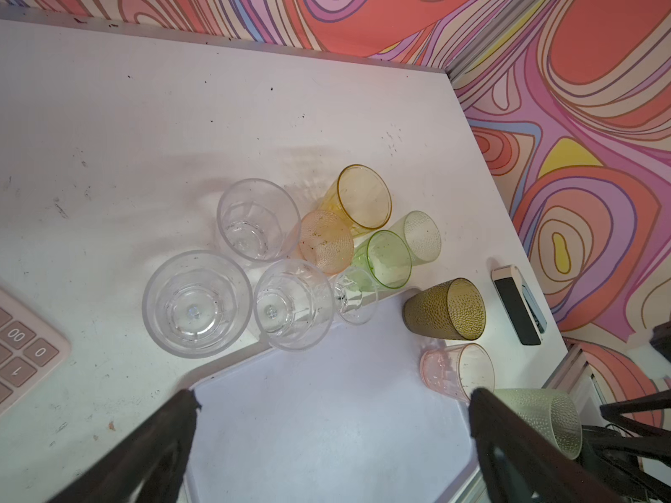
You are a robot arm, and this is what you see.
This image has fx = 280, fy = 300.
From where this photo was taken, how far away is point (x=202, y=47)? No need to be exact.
approx. 40 cm

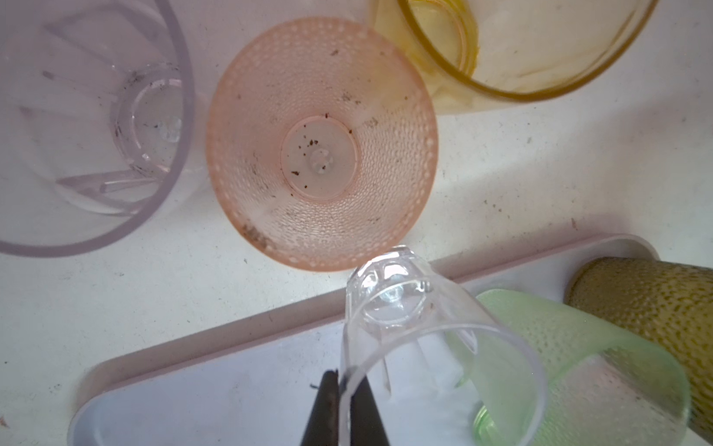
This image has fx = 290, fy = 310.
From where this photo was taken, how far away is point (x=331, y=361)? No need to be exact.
approx. 19 cm

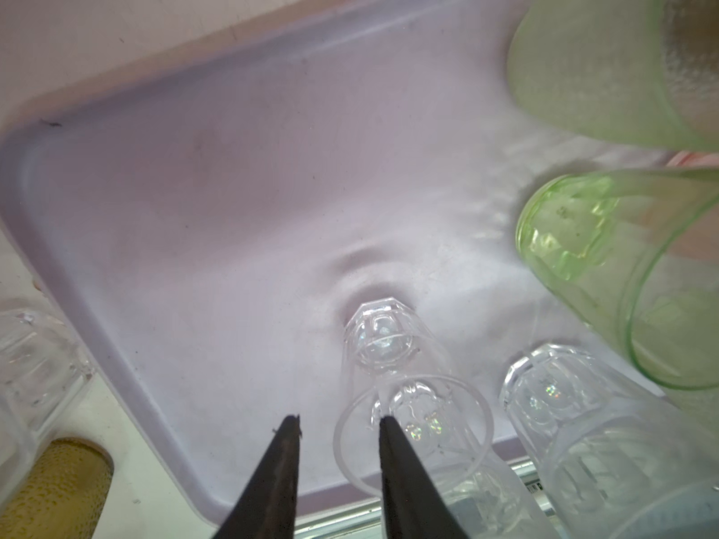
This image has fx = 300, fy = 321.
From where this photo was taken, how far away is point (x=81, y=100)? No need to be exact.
approx. 13 cm

